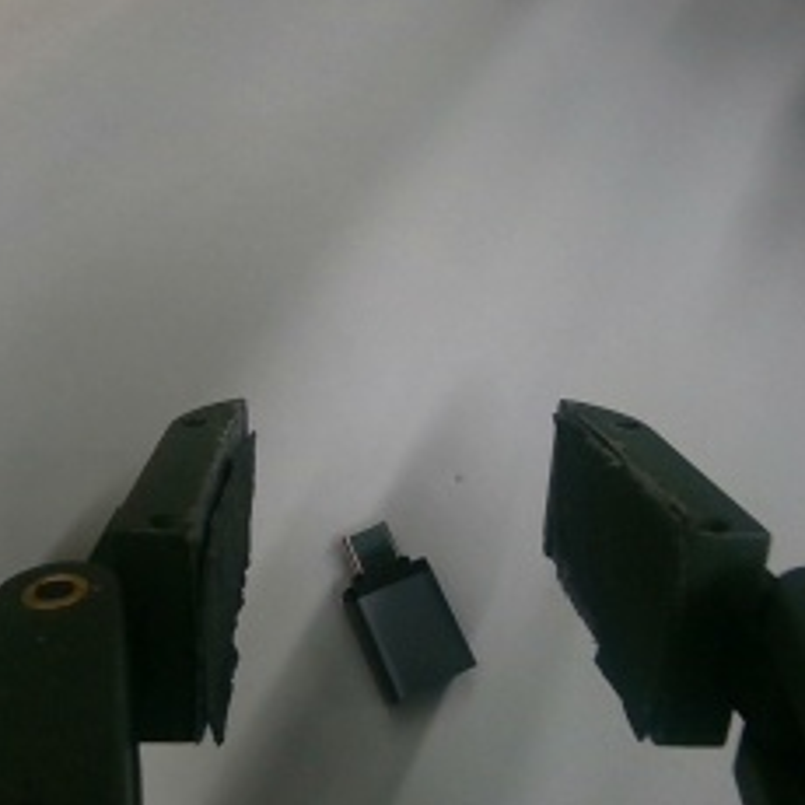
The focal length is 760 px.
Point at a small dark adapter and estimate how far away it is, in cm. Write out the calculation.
Position in the image: (404, 624)
Opposite edges: (363, 534), (433, 687)
Apparent span = √((433 - 363)² + (687 - 534)²) = 168 px
True span ≈ 2.6 cm
Distance from the camera = focal length × true span / apparent span = 760 × 2.6 / 168 = 11.8 cm
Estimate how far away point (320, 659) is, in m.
0.119
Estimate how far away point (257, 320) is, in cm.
14.5
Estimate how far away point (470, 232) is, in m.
0.160
